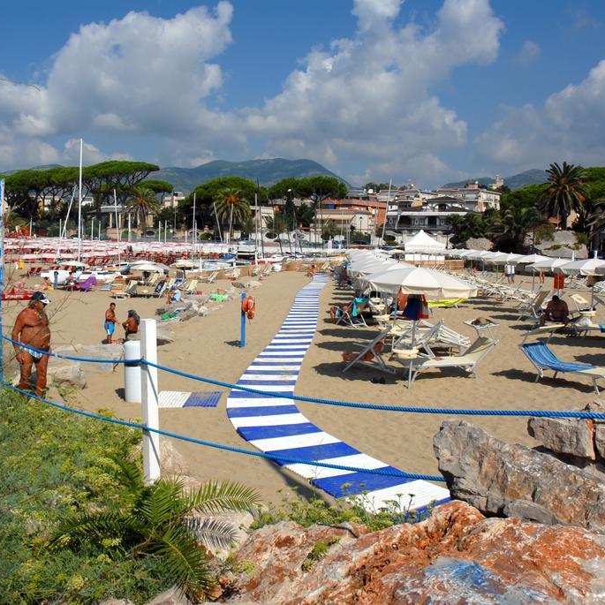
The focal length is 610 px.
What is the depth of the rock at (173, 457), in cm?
475.0
